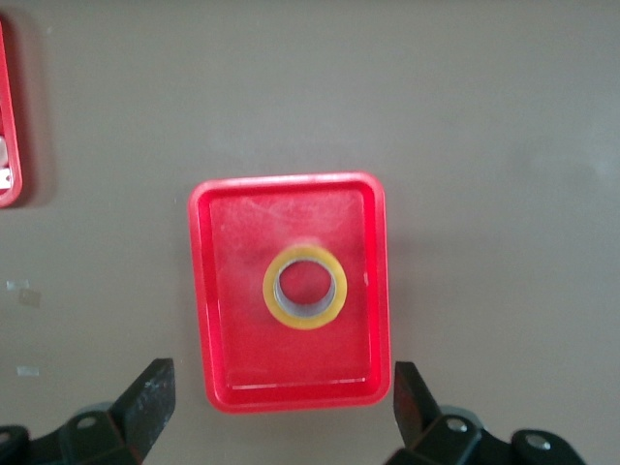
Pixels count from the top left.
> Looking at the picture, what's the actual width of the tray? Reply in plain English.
Measured across, the tray comes to 10.4 inches.
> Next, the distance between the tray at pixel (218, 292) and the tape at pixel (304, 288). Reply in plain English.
The tray and the tape sit about 5.0 inches from each other.
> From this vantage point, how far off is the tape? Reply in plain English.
The z-distance from the camera to the tape is 21.6 inches.
